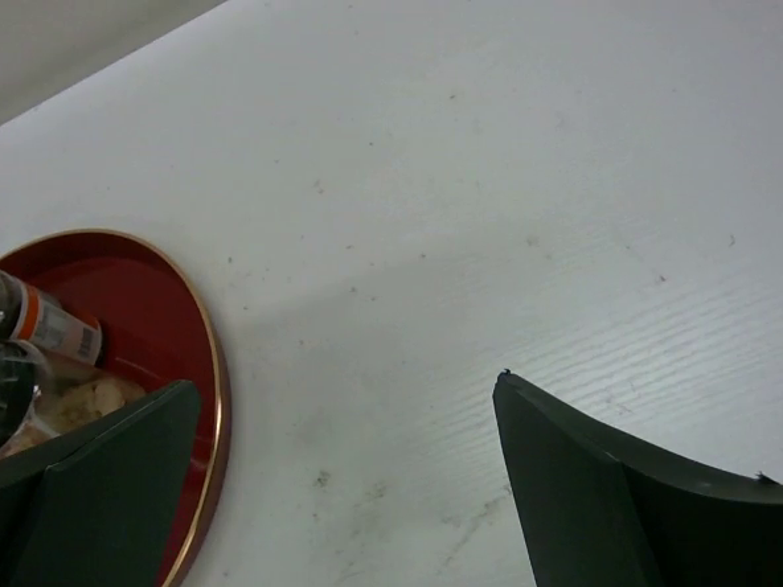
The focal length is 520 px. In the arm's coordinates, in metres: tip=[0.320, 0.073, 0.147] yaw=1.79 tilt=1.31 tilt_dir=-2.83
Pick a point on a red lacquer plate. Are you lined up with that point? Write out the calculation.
Red lacquer plate: at (109, 274)
Spot straight below the gripper: (440, 461)
Error right in the picture ≈ -0.231 m
Error up in the picture ≈ 0.147 m
Picture right, in the arm's axes = (cos(yaw), sin(yaw)) = (cos(1.79), sin(1.79)) = (-0.217, 0.976)
Picture up, in the arm's axes = (-sin(yaw), cos(yaw)) = (-0.976, -0.217)
Move = error right × picture right + error up × picture up = -0.231 × (-0.217, 0.976) + 0.147 × (-0.976, -0.217) = (-0.093, -0.257) m
Goal = tip + move = (0.320, 0.073) + (-0.093, -0.257) = (0.227, -0.184) m
Distance to move = √((-0.093)² + (-0.257)²) = 0.273 m
Lined up (within 0.02 m)? 0.273 ≥ 0.02, so no
